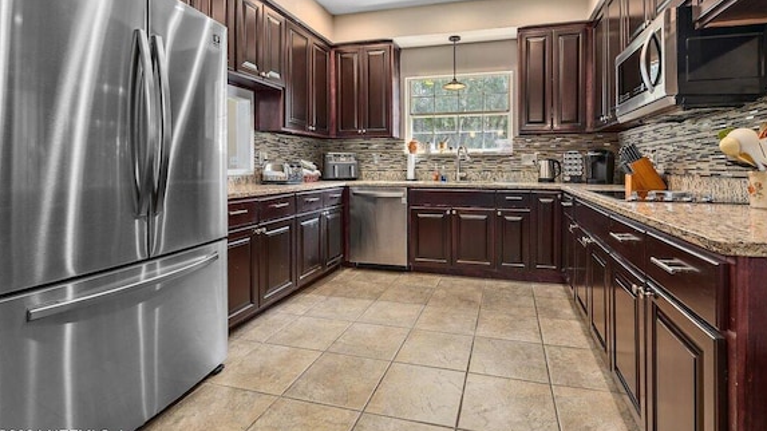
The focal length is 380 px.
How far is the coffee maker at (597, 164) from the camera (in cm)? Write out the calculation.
Edge pixels: (599, 149), (600, 184)
True size ≈ 32.8 cm
Size in pixels = √((600 − 599)² + (184 − 149)²) = 35 px
Depth = focal length × true size ÷ size in pixels = 380 × 32.8 ÷ 35 = 356.1 cm
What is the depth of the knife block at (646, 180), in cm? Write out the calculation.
Edge pixels: (643, 156), (643, 199)
True size ≈ 27.7 cm
Size in pixels = 199 − 156 = 43 px
Depth = focal length × true size ÷ size in pixels = 380 × 27.7 ÷ 43 = 244.8 cm
